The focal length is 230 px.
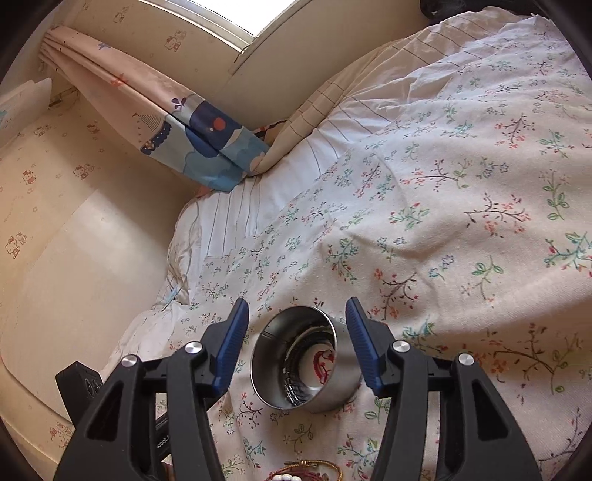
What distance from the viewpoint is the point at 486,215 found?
0.405ft

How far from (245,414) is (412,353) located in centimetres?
22.4

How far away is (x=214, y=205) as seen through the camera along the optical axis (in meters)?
0.800

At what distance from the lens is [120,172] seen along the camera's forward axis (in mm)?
875

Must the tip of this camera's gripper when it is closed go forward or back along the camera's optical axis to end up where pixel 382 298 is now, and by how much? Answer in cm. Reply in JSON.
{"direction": "forward", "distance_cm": 5.0}

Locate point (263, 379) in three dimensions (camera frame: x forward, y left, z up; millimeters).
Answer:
(196, 34, -128)

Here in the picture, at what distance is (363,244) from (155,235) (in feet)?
3.286

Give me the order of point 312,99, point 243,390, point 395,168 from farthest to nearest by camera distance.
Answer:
point 312,99
point 395,168
point 243,390

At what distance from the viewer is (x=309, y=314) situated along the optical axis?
0.206 m

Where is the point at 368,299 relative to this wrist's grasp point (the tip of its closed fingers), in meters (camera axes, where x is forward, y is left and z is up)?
(0.067, -0.064, -0.010)

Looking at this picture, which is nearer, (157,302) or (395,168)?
(395,168)

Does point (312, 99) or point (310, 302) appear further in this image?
point (312, 99)

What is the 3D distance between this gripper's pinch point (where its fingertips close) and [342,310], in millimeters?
105

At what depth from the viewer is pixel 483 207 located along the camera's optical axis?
0.130 m

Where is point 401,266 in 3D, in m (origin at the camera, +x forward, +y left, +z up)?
(0.166, -0.082, -0.014)

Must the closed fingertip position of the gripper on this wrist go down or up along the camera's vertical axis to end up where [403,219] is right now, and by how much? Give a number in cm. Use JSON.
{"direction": "up", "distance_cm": 6.3}

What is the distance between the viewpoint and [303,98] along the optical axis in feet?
2.623

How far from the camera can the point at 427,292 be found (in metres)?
0.139

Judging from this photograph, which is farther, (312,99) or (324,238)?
(312,99)

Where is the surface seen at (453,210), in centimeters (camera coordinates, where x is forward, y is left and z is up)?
(14.9, -12.5, 3.0)

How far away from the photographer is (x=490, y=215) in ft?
0.397

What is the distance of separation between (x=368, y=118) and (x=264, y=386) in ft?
1.785

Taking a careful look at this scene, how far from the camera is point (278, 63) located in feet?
2.300

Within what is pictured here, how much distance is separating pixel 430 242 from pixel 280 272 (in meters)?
0.220

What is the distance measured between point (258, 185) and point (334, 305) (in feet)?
2.191

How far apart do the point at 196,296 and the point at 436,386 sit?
61.6cm

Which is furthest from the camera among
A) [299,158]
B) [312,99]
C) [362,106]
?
[312,99]
